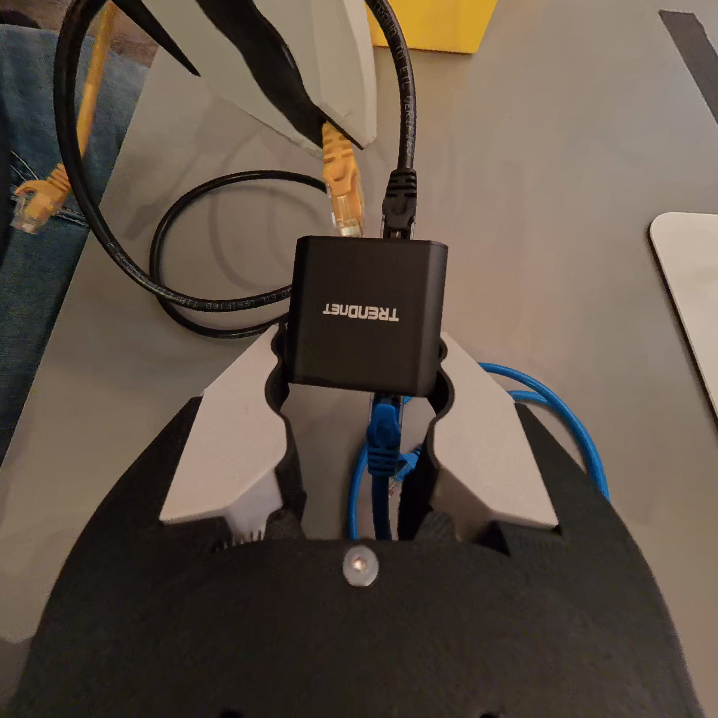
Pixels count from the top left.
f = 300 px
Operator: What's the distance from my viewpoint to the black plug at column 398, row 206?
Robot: About 10.6 centimeters.
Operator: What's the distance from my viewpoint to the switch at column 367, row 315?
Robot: About 9.8 centimeters.
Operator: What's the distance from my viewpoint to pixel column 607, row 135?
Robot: About 29.8 centimeters.
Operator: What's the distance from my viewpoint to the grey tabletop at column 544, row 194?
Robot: About 26.8 centimeters.
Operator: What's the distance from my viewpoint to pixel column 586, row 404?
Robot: About 20.7 centimeters.
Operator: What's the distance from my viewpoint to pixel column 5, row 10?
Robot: About 134.5 centimeters.
